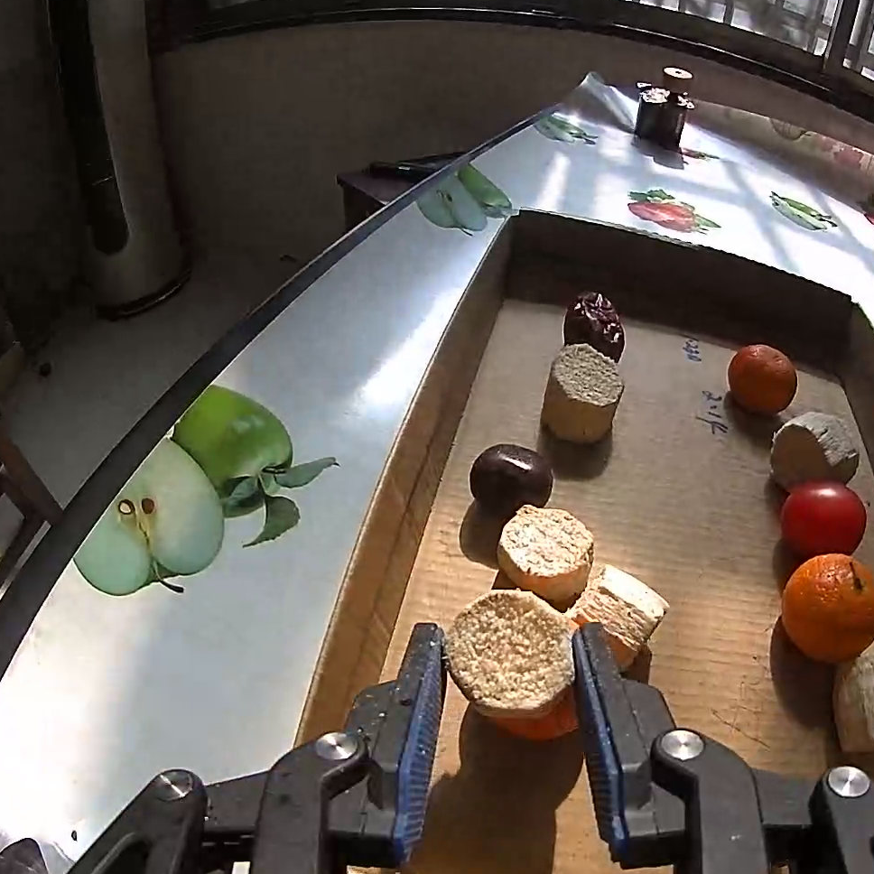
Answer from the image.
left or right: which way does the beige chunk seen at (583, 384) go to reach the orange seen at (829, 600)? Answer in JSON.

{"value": "right"}

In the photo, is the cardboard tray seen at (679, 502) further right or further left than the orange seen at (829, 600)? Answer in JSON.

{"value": "left"}

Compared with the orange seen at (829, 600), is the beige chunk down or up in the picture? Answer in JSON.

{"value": "up"}

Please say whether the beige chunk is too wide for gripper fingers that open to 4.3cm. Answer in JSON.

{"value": false}

